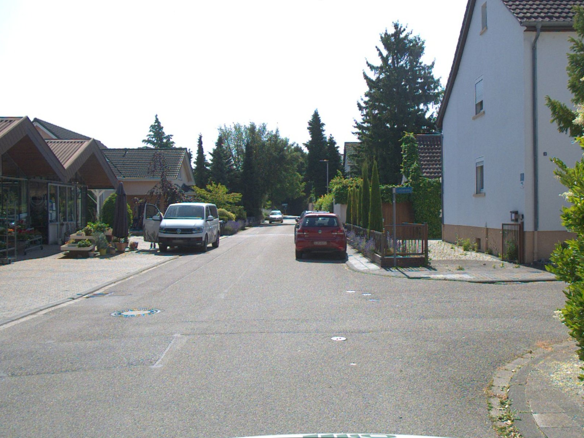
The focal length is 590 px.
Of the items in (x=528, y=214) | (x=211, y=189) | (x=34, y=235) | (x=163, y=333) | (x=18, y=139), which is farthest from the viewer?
(x=211, y=189)

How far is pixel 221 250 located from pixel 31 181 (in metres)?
8.09

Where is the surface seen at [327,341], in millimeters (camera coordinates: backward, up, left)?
(-7088, -1403, -425)

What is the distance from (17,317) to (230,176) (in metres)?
54.5

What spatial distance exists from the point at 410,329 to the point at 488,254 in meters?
12.2

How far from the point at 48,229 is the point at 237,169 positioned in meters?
45.6

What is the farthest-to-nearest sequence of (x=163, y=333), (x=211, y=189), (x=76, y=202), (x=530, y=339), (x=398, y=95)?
1. (x=398, y=95)
2. (x=211, y=189)
3. (x=76, y=202)
4. (x=163, y=333)
5. (x=530, y=339)

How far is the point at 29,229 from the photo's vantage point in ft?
76.7

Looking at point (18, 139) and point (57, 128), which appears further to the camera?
point (57, 128)

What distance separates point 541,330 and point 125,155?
45.7 meters

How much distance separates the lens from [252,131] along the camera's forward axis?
67.6 metres

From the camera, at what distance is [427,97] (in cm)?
5737

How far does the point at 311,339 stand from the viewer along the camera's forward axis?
7286mm

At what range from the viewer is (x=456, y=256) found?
18.9m

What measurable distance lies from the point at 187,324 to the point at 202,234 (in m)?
15.6

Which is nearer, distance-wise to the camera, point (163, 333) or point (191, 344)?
point (191, 344)

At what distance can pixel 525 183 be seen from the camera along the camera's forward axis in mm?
16494

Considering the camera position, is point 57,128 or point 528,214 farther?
point 57,128

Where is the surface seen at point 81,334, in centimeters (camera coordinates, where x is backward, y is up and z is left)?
(-804, -148, 282)

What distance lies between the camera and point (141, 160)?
161 ft

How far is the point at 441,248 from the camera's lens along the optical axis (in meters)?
21.8

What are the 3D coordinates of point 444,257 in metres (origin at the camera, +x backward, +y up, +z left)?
(-18.42, -1.17, -4.80)

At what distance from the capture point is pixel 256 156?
68845mm
